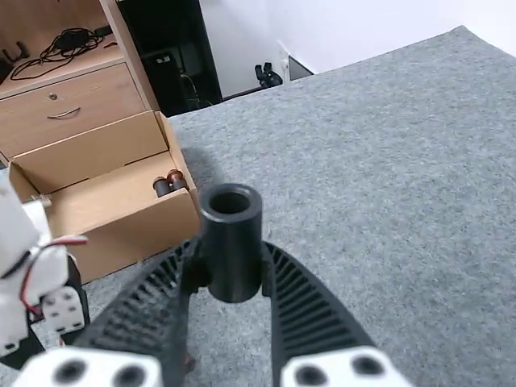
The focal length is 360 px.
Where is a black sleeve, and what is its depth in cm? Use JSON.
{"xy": [231, 237], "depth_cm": 11.3}
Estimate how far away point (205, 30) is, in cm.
148.0
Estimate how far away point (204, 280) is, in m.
0.13
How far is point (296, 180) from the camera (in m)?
0.43
